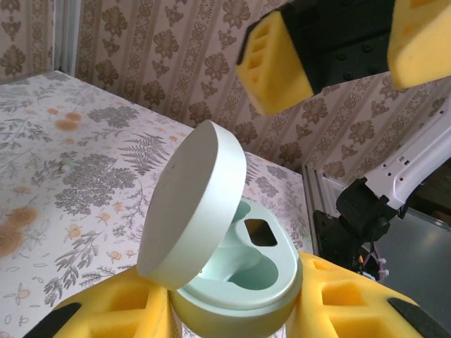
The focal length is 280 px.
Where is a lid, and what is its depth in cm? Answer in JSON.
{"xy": [198, 191], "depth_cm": 6.0}
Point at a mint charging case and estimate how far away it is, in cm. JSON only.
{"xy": [224, 257], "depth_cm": 7.6}
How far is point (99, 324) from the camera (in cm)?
5.6
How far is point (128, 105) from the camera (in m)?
0.700
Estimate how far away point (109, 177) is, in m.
0.468
